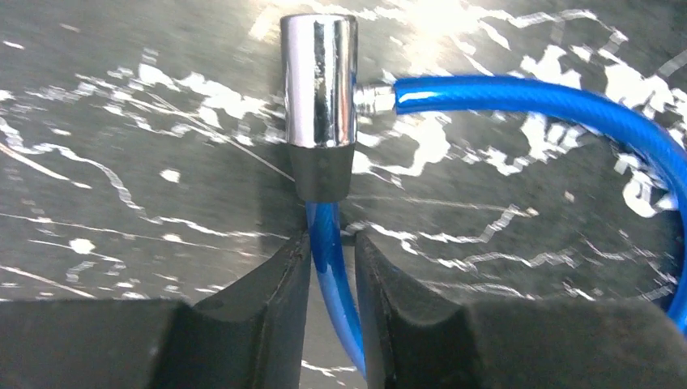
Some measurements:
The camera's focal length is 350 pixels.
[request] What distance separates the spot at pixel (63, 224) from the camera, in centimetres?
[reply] 13.7 cm
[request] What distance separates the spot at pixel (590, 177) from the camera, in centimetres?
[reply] 15.4 cm
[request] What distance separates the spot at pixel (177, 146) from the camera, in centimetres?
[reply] 13.2 cm
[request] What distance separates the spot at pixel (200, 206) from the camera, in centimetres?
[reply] 14.0 cm
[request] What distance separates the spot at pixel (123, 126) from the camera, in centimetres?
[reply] 12.7 cm
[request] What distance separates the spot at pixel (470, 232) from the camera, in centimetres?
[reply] 15.7 cm
